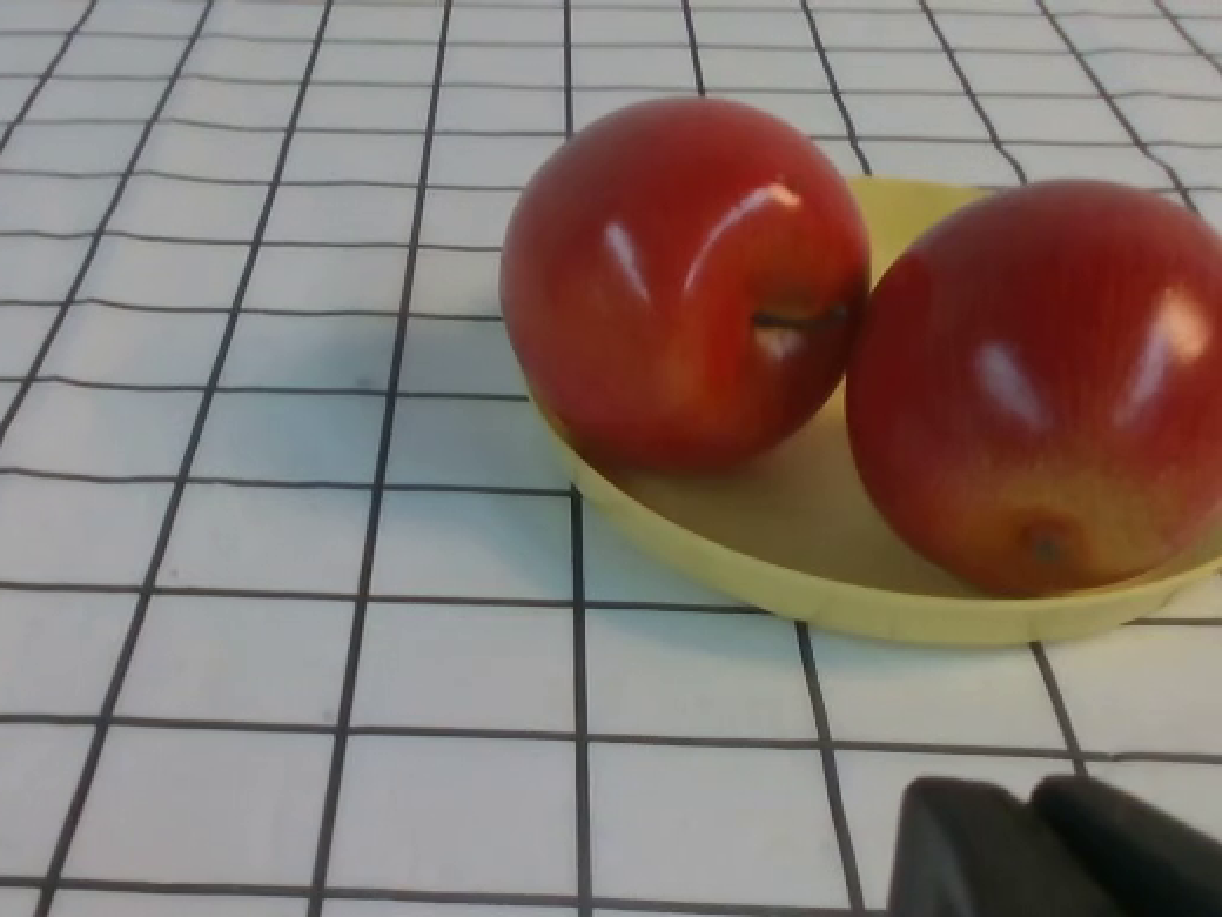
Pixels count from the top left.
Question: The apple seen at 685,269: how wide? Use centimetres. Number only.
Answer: 8.0

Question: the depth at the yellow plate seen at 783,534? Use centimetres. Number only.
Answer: 33.3

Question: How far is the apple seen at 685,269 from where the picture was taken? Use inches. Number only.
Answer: 11.5

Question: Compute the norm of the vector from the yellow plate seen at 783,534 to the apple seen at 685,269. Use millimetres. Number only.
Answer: 73

